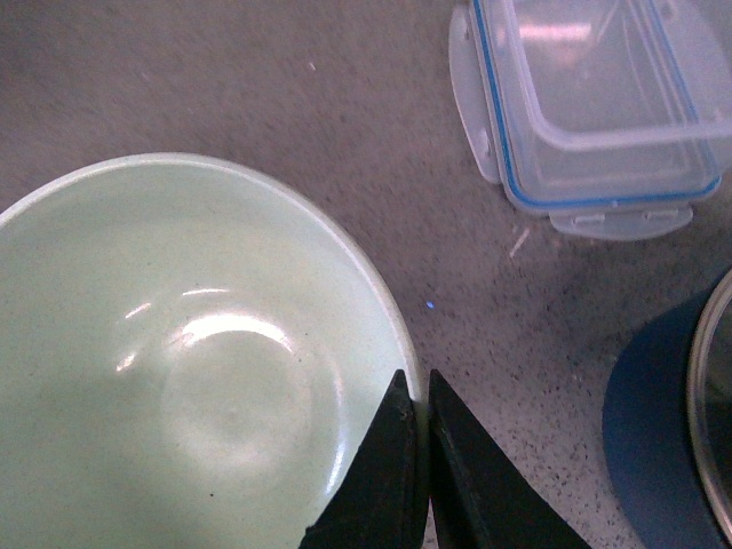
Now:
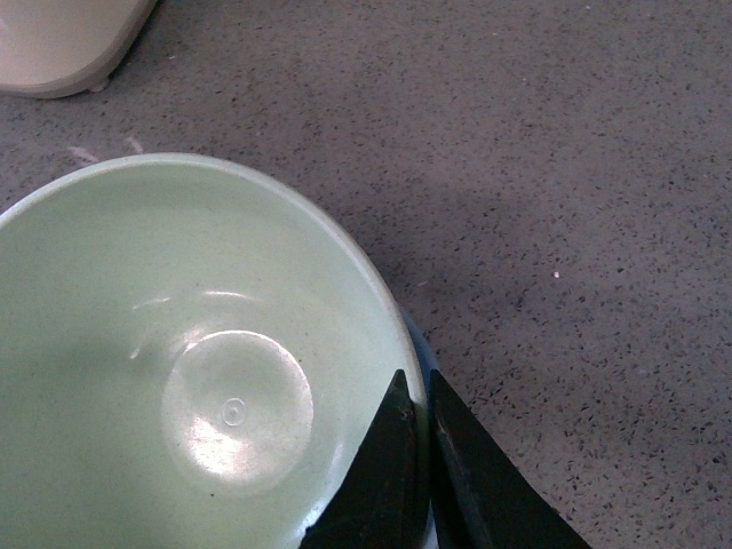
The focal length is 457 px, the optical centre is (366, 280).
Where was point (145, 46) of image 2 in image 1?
out of view
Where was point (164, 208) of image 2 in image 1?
moved
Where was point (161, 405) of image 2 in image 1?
moved
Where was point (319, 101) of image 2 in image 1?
hidden
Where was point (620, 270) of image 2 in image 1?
hidden
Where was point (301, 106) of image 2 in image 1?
hidden
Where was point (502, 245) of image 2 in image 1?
hidden
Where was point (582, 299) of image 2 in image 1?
hidden
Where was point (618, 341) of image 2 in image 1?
hidden
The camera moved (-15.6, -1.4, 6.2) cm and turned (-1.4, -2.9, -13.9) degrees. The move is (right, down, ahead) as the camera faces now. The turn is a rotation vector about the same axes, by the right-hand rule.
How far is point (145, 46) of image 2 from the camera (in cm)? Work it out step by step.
Same point in image 1: out of view, so can't triangulate
Estimated depth: about 26.8 cm
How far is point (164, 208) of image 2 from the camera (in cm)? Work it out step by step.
Same point in image 1: it moved, so can't triangulate
Estimated depth: about 12.0 cm
